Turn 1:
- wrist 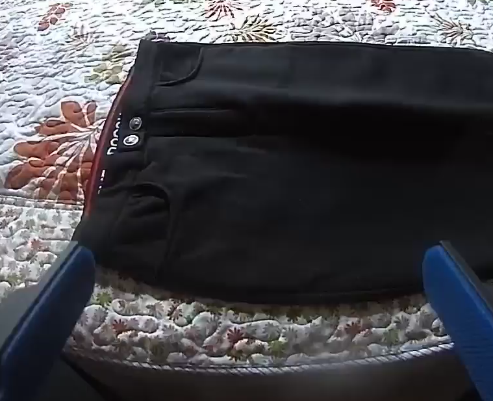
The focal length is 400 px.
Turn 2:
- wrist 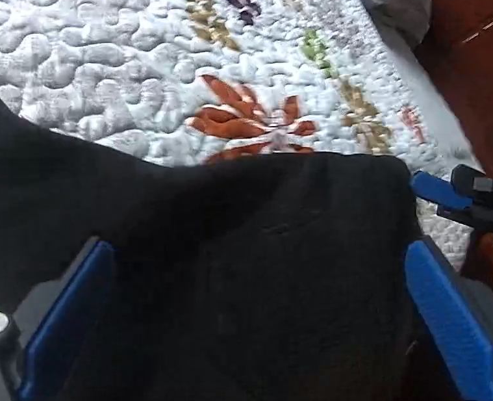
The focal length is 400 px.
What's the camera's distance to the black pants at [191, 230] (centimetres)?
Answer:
The black pants at [191, 230] sit about 19.7 cm away.
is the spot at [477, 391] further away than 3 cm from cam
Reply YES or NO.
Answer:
YES
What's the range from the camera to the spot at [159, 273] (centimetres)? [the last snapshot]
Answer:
The spot at [159, 273] sits about 18.0 cm away.
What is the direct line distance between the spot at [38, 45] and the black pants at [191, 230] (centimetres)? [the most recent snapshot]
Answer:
Roughly 14.7 cm in a straight line.
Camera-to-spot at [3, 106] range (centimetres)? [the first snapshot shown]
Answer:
It's roughly 49.1 cm from the lens.
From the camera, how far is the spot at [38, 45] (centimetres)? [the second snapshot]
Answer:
I'd estimate 20.8 cm.
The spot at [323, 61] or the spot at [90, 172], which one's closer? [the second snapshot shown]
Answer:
The spot at [90, 172] is in front.
